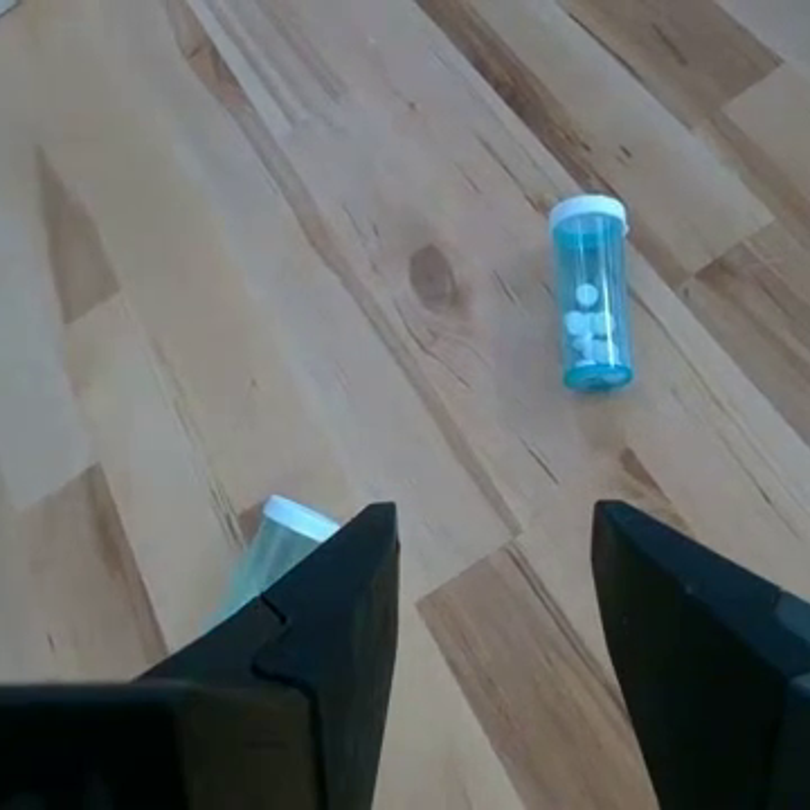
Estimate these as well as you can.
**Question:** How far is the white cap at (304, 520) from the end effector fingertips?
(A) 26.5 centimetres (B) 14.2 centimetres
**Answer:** (B)

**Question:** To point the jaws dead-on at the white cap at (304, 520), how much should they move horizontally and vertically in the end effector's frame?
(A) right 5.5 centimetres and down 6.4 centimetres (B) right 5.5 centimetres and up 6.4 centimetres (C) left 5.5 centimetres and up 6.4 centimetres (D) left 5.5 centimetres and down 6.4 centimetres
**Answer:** (D)

